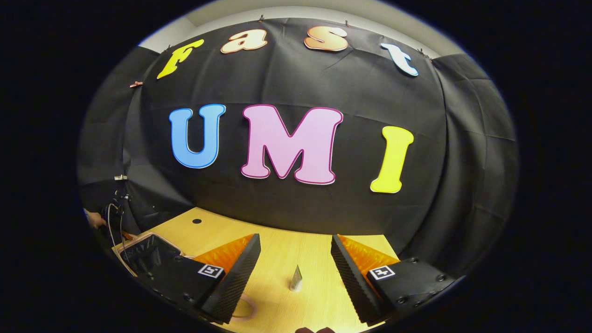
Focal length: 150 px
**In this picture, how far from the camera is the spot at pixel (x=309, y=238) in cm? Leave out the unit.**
62.4

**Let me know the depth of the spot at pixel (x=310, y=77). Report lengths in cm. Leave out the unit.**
46.9

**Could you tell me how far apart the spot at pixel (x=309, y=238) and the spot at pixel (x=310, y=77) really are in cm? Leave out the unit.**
78.1

